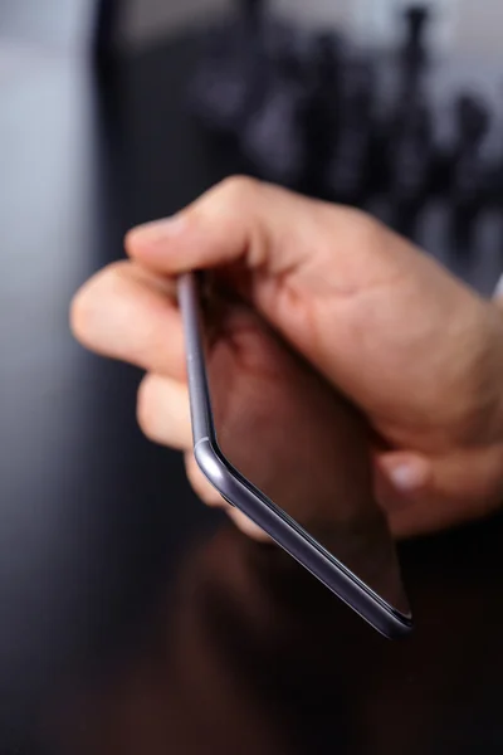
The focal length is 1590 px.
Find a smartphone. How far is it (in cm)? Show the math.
Location: (288, 454)
Edges: (180, 278), (401, 636)
Size in pixels = sqrt((401 - 180)^2 + (636 - 278)^2) = 421 px
True size: about 10.3 cm
Distance from the camera = focal length * true size / size in pixels = 1590 * 10.3 / 421 = 38.9 cm
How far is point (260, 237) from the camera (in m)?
0.479
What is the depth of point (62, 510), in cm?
44.3
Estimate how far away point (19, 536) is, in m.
0.431
